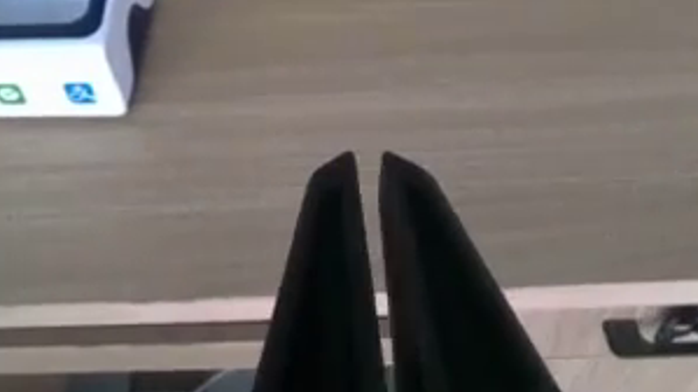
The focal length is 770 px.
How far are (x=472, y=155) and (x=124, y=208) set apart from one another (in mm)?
201

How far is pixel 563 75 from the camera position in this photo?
0.476m

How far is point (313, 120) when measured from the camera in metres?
0.460

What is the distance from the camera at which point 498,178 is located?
1.432 feet

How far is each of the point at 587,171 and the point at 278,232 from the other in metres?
0.176

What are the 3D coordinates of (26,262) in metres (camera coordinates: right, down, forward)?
(-0.177, 0.037, 0.409)

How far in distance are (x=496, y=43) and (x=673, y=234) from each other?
0.525ft

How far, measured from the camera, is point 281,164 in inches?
17.43

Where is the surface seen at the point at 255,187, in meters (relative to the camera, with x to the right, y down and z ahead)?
(-0.053, -0.005, 0.434)

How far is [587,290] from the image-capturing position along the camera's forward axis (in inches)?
15.96

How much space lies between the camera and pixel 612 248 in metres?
0.413

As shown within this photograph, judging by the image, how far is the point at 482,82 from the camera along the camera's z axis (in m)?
0.474

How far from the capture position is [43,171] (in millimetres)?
441

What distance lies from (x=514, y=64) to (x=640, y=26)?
0.086 m

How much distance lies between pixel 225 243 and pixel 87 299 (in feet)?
0.259

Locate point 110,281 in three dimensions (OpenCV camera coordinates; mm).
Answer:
(-128, 46, 402)

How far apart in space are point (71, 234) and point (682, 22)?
0.395 meters

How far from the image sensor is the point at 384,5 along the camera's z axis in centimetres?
51.2
